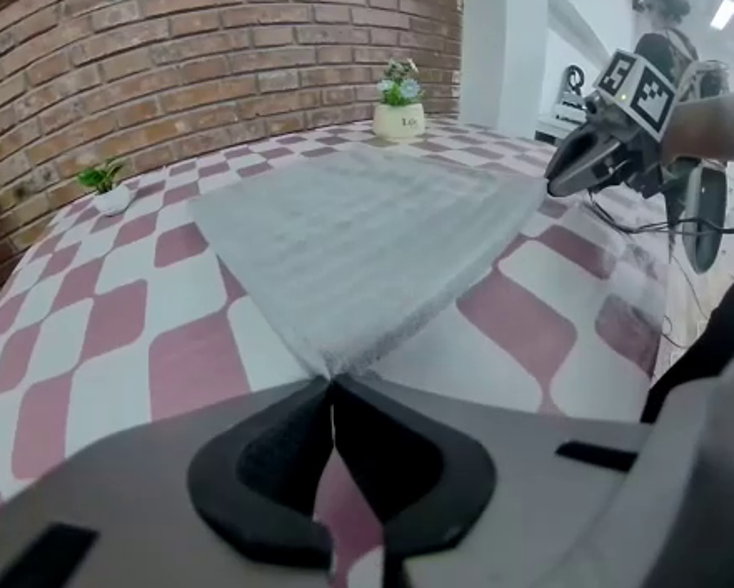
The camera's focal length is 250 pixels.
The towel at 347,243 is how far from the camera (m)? 0.209
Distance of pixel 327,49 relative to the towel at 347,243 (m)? 0.690
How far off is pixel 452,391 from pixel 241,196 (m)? 0.309
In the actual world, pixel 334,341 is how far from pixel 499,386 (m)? 0.100
